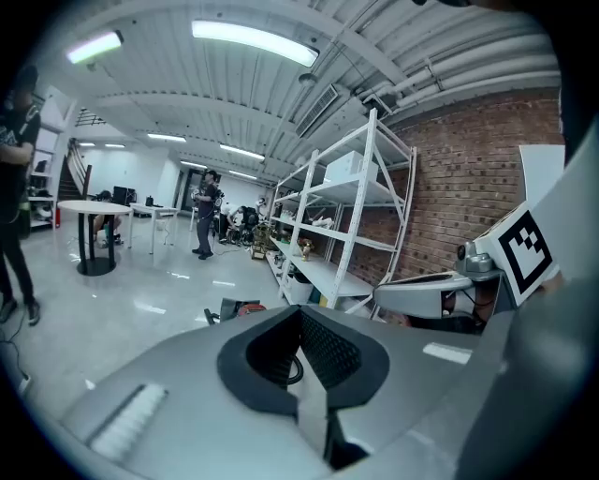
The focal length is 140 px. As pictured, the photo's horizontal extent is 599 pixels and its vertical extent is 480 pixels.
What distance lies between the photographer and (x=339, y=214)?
6.321 ft

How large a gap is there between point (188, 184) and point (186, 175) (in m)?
0.37

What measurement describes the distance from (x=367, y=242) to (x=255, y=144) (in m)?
4.04

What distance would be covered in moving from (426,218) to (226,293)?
2.18m

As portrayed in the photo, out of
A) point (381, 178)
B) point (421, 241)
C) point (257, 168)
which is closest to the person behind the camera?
point (421, 241)

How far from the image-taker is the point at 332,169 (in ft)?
4.18

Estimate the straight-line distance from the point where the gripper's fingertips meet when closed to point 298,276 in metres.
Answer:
1.40

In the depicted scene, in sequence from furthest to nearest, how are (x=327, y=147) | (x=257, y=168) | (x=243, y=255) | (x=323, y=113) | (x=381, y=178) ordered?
(x=257, y=168)
(x=243, y=255)
(x=327, y=147)
(x=323, y=113)
(x=381, y=178)

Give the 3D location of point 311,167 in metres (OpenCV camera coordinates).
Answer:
(0.153, -0.891, 1.670)

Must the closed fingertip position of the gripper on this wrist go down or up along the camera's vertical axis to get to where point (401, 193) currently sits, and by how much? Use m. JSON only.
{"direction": "up", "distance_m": 0.494}

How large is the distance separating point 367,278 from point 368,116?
6.457 ft

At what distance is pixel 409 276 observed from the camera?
1003mm

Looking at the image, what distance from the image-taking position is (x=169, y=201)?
168.31 inches

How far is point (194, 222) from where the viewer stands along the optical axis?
515.4 cm

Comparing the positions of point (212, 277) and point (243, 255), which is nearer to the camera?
point (212, 277)

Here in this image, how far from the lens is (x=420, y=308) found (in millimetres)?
101

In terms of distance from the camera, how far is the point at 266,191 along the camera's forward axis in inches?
213.44

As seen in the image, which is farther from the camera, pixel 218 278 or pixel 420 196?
pixel 218 278

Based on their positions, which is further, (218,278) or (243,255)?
(243,255)

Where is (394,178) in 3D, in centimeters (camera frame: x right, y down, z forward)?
(101.7, -63.4, 127.7)

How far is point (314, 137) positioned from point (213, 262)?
2.84m

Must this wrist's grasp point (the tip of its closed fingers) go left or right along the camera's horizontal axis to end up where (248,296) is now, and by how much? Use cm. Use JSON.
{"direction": "left", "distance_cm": 62.8}

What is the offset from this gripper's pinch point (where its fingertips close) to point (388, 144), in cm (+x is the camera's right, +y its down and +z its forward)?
(74.1, -83.1, 82.9)

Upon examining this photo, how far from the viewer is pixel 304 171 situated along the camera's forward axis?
212.1 centimetres

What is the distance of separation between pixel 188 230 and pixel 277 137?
12.568ft

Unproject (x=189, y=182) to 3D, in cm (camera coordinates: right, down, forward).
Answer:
(-450.7, -229.3, 475.7)

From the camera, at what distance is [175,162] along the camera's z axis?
4090 millimetres
